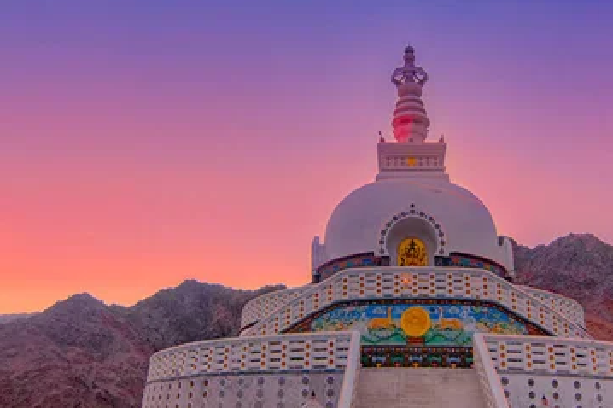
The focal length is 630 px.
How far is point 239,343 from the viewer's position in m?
18.6

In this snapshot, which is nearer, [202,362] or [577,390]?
[577,390]

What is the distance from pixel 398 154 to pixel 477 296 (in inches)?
554

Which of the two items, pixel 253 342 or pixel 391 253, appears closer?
pixel 253 342

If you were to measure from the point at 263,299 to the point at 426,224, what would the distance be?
25.4 ft

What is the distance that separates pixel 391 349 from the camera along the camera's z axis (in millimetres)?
19731

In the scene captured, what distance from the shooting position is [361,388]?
16.6 meters

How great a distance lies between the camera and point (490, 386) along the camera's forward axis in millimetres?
15021

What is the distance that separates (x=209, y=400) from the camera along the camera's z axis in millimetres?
18841

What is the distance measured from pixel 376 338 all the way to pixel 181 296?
65.1 meters

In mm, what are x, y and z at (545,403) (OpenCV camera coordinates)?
(4816, 4031, 12457)

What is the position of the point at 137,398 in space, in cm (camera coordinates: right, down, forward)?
(-1448, 1692, 5771)

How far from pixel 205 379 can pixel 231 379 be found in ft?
3.84

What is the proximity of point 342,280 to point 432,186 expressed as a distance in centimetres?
1034

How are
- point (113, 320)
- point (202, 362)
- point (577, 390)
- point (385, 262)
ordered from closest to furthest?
point (577, 390), point (202, 362), point (385, 262), point (113, 320)

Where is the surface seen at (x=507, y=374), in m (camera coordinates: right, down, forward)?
(5.35, 4.54, 16.47)

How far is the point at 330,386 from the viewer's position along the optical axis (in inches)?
670

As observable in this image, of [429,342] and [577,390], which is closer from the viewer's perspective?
[577,390]

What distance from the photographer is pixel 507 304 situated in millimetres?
20905

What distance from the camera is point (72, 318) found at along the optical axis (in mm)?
69493

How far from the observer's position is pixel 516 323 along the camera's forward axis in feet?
68.7

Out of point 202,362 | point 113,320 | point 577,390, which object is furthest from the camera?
point 113,320

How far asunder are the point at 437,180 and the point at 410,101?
6576mm
